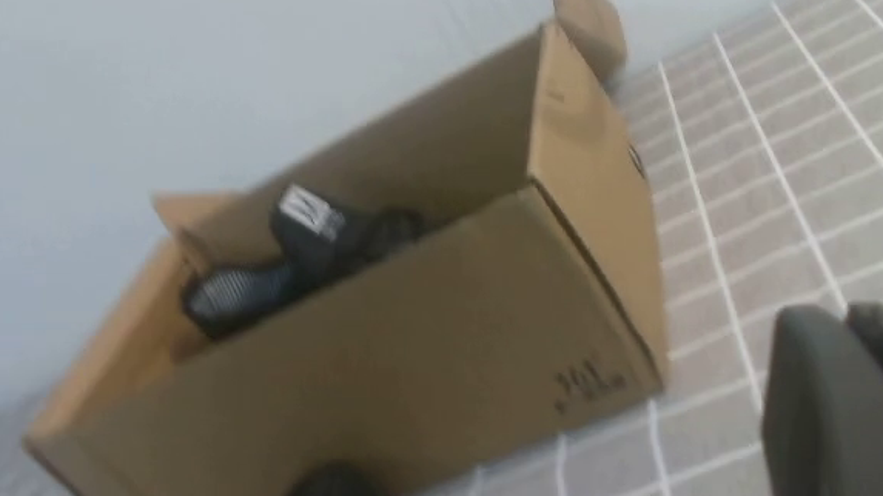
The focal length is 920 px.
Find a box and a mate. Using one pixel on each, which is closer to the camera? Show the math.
Box: at (461, 344), depth ≈ 42.8 cm
Mate: at (292, 258), depth ≈ 58.0 cm
Comparison: 42.8 < 58.0
Closer: box
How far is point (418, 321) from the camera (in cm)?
42.2
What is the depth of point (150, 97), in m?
0.82
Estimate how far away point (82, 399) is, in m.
0.53
